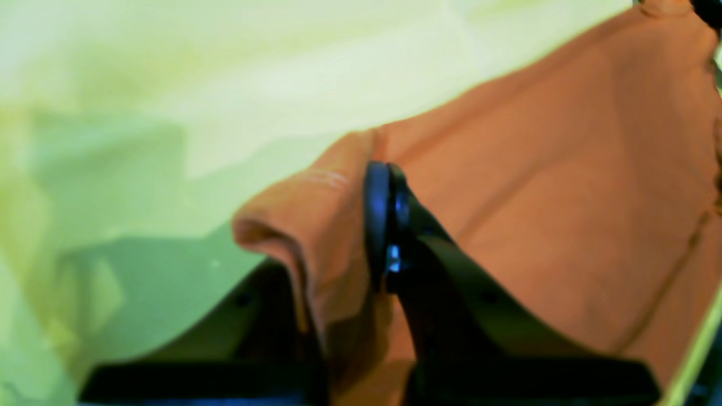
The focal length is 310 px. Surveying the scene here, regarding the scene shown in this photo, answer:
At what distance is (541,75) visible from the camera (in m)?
0.225

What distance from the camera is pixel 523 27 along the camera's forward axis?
0.225 metres

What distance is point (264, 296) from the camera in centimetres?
7.2

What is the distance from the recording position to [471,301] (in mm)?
66

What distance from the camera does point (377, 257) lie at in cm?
10.2

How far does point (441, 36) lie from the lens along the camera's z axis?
19.1 centimetres

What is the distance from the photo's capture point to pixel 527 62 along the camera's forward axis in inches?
8.87

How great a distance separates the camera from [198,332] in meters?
0.059

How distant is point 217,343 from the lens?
0.056 metres
